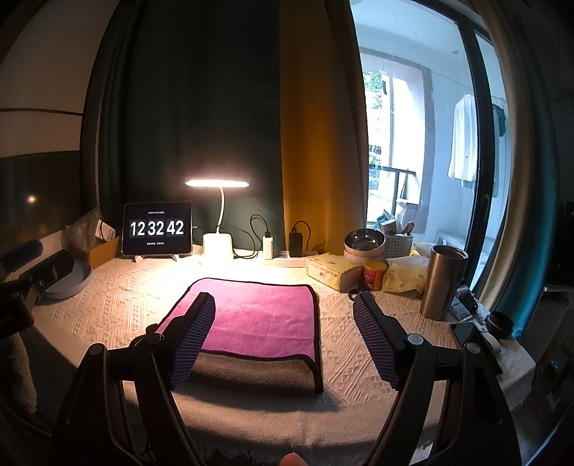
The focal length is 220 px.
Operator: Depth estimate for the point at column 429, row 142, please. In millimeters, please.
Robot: Roughly 1884 mm
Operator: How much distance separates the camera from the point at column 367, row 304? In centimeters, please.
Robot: Roughly 9.8 cm
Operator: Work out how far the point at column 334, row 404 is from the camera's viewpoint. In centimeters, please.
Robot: Roughly 22.7 cm
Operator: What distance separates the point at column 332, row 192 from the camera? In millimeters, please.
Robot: Roughly 632 mm
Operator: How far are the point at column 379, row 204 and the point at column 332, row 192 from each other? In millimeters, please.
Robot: Roughly 2183 mm
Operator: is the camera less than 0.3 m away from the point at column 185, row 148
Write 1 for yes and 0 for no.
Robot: 0
